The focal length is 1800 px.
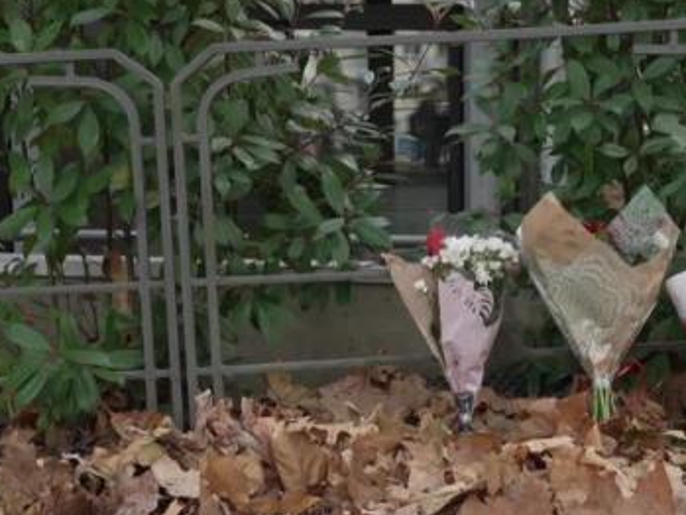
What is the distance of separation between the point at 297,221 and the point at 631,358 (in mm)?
1365

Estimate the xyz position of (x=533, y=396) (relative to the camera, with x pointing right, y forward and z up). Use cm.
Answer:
(74, 700, -54)

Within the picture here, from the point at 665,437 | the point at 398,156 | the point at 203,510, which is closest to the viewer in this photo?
the point at 203,510

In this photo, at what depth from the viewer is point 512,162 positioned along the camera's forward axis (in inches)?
271

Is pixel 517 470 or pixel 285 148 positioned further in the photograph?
pixel 285 148

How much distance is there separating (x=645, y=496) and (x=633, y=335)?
1921 millimetres

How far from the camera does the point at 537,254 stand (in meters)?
6.24

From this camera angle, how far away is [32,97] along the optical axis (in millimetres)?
6545

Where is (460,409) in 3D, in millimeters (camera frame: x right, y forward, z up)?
(414, 6315, -535)

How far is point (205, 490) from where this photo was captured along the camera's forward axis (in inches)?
191

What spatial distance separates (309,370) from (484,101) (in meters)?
1.23

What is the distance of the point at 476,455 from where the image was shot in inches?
203

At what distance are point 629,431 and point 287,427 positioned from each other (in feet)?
4.51

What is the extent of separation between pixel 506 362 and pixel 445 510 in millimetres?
2118

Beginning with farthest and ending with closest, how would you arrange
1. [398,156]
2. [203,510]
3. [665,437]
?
[398,156] > [665,437] > [203,510]

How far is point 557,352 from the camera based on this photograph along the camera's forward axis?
6.69 metres

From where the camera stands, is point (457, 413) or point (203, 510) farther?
point (457, 413)

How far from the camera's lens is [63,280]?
6.93m

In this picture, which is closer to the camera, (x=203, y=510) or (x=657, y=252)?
(x=203, y=510)

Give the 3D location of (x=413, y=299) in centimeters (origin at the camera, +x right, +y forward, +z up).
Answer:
(25, 635, -15)

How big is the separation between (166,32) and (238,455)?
2.09m

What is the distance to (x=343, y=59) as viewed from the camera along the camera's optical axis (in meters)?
6.97

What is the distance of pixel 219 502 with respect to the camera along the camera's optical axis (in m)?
4.78
